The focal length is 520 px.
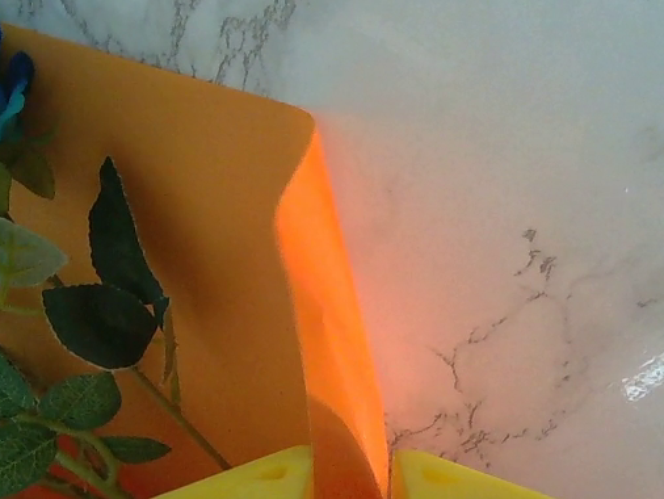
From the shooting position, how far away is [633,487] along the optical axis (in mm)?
168

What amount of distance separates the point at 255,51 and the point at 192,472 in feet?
0.581

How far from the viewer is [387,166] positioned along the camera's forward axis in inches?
5.69

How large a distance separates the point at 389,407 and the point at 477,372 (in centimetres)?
4.0

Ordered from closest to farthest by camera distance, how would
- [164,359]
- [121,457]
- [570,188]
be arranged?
[570,188] → [164,359] → [121,457]

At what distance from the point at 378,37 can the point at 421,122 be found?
0.92 inches

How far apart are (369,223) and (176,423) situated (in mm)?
127

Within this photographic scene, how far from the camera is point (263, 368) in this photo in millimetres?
185

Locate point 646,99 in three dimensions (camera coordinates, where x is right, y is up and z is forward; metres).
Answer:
(0.070, 0.033, 0.113)

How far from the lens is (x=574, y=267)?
13.8 centimetres

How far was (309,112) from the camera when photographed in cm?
14.5

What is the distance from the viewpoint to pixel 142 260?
0.547 ft

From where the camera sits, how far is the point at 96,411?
0.206 meters

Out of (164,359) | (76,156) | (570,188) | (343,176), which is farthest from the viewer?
(164,359)

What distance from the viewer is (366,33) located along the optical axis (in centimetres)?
12.9

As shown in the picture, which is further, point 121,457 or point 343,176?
point 121,457

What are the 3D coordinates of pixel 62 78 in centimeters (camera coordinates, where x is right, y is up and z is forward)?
(-8.2, 5.2, 16.2)

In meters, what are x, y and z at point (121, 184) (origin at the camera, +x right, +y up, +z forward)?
(-0.066, 0.020, 0.166)

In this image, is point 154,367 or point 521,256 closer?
point 521,256

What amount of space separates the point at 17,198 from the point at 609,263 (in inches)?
7.63

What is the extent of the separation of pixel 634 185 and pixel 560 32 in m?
0.041

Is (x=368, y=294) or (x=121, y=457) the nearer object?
(x=368, y=294)

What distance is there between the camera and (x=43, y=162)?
0.575 feet
